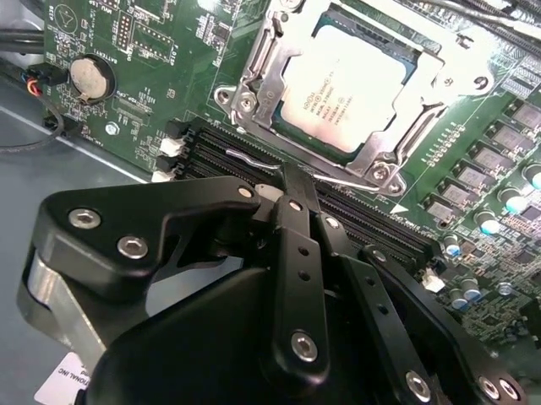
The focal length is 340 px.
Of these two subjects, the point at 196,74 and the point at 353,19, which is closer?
the point at 353,19

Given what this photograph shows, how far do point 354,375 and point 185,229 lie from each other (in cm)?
5.6

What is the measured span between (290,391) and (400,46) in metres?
0.126

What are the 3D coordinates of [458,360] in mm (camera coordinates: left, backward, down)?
(-48, -84, 41)

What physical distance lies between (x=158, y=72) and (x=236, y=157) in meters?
0.056

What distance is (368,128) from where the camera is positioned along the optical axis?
0.147 metres

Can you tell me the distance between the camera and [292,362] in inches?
2.41

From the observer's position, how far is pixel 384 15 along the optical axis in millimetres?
127

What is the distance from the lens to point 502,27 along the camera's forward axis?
122mm

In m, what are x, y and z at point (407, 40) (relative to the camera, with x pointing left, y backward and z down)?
(-0.054, -0.129, -0.062)

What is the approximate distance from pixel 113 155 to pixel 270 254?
0.142 meters

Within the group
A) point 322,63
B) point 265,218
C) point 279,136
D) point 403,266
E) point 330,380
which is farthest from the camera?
point 403,266

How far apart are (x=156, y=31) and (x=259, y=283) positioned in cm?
13.1

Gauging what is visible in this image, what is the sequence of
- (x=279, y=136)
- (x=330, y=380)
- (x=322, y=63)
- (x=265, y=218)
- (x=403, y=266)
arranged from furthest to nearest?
(x=403, y=266), (x=279, y=136), (x=322, y=63), (x=265, y=218), (x=330, y=380)

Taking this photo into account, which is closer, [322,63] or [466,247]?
[322,63]

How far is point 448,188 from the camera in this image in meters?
0.153

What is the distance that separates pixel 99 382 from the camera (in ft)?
0.172

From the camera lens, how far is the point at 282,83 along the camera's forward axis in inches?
5.74

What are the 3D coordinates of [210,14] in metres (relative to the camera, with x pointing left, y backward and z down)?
(0.025, -0.145, -0.081)

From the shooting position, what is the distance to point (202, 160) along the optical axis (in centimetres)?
17.8

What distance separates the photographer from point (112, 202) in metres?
0.081

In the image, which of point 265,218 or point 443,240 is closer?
point 265,218
